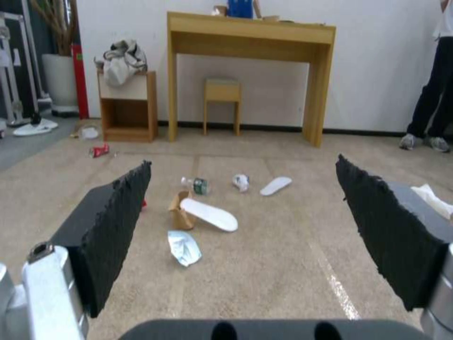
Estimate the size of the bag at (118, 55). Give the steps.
Actual size ~ 26.5 cm
Edges: (112, 45), (130, 76)
Size in pixels = sqrt((130 - 112)**2 + (76 - 45)**2) = 36 px
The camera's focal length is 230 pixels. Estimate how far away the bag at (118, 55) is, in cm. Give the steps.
Distance = focal length * actual size / size in pixels = 230 * 26.5 / 36 = 169.3 cm
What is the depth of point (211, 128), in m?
2.437
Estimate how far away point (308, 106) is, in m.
2.269
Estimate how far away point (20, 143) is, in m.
1.749
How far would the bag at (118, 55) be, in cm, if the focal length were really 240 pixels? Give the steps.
Distance = focal length * actual size / size in pixels = 240 * 26.5 / 36 = 176.7 cm
